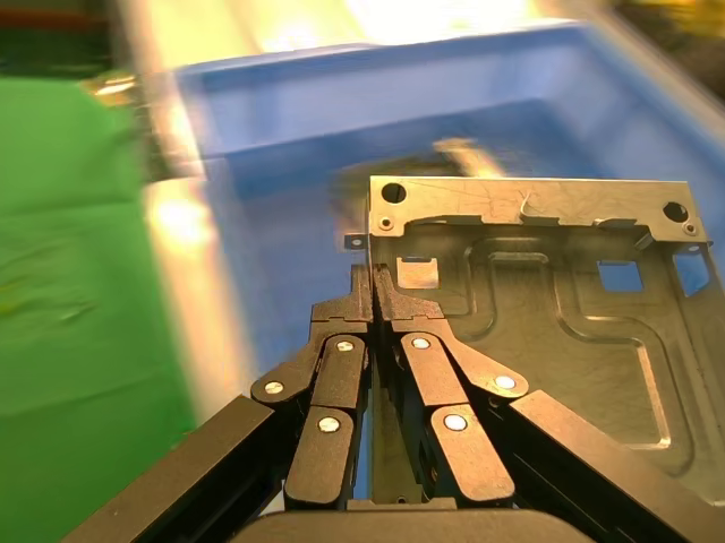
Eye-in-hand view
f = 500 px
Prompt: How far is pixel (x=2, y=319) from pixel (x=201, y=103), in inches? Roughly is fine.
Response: Somewhere around 14 in.

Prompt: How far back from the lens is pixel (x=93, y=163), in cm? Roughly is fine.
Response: I'd say 65 cm.

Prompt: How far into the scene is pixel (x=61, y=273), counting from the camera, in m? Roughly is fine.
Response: Approximately 0.55 m.

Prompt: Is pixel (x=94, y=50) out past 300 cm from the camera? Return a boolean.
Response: False

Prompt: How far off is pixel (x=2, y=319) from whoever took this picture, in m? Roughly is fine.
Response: Maybe 0.50 m.

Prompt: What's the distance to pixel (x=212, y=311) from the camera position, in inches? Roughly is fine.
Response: About 23 in from the camera.

